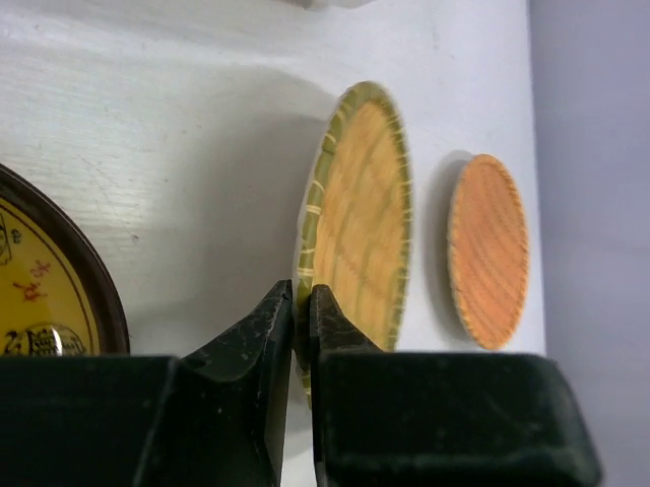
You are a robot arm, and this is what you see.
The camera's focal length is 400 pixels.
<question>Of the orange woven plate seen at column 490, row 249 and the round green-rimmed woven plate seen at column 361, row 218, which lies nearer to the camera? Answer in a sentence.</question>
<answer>Pretty sure it's the round green-rimmed woven plate.</answer>
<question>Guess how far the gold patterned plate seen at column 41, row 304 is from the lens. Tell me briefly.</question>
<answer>0.130 m or so.</answer>
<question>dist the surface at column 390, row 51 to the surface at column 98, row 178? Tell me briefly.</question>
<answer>Straight line: 0.233 m.</answer>
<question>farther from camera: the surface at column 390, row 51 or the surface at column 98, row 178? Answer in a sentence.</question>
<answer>The surface at column 390, row 51, it's more distant.</answer>
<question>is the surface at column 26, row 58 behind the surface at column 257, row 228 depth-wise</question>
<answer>No</answer>
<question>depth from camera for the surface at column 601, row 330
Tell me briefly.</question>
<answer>Approximately 0.547 m.</answer>
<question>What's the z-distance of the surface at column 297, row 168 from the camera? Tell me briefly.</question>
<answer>Looks like 0.223 m.</answer>
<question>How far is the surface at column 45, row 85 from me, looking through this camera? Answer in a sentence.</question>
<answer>I'd say 0.138 m.</answer>
